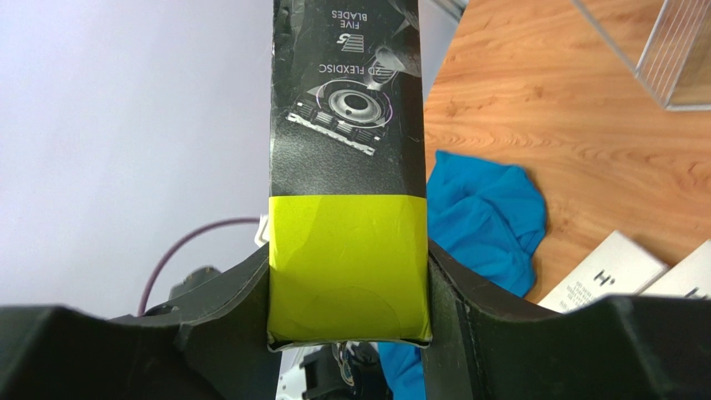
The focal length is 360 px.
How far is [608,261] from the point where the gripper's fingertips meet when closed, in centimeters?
34.2

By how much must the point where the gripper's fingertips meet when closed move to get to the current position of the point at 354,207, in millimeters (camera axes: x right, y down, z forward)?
(2, -14, -42)

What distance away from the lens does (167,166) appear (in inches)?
26.50

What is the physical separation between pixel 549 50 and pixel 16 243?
0.94 metres

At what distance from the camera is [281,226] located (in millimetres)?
107

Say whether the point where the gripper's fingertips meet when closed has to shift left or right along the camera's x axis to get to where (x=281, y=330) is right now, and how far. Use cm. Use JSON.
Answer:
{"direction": "left", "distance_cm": 1.9}

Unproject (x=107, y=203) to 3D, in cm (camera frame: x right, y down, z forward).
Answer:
(-44.3, 0.8, 64.6)

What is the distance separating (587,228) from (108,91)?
753 mm

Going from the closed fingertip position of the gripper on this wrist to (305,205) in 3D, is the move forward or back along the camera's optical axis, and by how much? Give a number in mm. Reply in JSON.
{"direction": "back", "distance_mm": 42}

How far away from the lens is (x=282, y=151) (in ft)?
0.36

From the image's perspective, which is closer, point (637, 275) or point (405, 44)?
point (405, 44)

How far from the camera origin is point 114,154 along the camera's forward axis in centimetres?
63.3

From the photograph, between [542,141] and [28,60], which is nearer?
[542,141]

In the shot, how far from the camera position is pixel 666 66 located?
41.0 centimetres

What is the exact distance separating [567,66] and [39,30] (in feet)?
2.64

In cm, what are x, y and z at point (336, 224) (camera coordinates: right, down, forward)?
(-0.4, 0.8, 10.7)

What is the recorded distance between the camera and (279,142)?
11.0 cm

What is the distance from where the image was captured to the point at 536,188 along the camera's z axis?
49.7 cm

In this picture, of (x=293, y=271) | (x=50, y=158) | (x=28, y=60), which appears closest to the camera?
(x=293, y=271)

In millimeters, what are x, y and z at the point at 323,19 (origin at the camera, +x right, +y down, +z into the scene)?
(-9, -58, 116)

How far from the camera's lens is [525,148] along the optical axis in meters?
0.54

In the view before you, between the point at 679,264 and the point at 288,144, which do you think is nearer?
the point at 288,144

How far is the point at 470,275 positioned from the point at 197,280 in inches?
13.78

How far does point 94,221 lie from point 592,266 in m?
0.77

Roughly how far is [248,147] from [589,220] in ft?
1.94

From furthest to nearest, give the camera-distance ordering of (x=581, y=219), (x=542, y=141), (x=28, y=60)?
(x=28, y=60) → (x=542, y=141) → (x=581, y=219)

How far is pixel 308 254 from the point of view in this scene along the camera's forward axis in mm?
106
